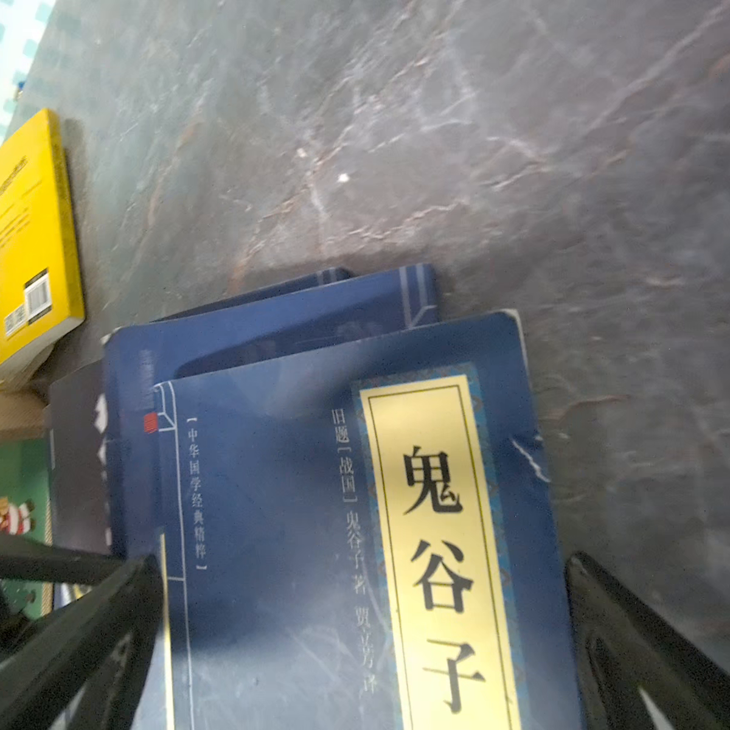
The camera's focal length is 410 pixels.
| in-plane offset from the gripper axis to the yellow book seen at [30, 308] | left by 30 cm, then down by 4 cm |
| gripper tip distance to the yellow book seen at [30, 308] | 40 cm |
